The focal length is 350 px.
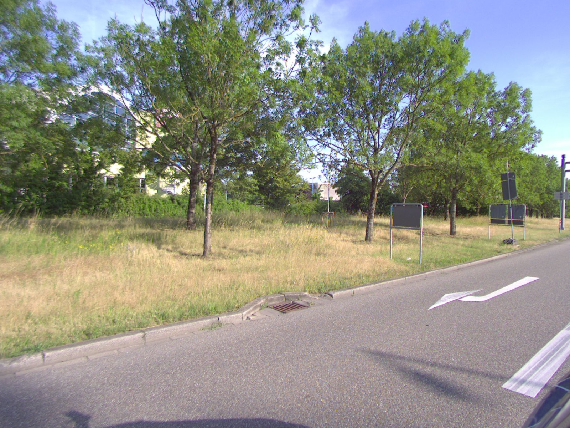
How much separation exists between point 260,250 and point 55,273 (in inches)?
242

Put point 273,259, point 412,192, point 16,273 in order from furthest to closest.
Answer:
point 412,192 → point 273,259 → point 16,273

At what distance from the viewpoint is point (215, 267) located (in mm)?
8423

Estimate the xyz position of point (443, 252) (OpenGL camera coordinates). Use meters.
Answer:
(5.35, -1.26, -12.03)

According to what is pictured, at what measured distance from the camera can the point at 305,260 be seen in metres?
9.75

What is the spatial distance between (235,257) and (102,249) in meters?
3.67

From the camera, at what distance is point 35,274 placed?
279 inches

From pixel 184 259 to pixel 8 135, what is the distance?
6109 mm

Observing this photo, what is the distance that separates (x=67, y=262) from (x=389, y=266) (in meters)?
7.59

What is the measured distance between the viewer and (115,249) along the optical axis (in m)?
9.25

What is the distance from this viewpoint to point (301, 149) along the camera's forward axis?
969cm

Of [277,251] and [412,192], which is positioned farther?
[412,192]

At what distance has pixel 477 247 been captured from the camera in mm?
13852

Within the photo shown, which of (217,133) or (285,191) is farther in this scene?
(285,191)

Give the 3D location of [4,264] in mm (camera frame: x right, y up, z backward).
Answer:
(-6173, -1062, -7747)

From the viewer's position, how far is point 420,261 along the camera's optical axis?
1014cm

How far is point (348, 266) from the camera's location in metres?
8.77

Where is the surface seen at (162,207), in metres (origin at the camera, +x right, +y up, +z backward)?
(-10.08, 0.55, -28.91)

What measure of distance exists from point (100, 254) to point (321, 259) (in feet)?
19.1

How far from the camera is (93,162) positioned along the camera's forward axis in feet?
86.3

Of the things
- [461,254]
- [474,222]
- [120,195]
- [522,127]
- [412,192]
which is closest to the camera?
[461,254]

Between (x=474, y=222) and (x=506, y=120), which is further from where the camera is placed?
(x=474, y=222)

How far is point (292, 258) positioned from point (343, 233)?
10.2 meters
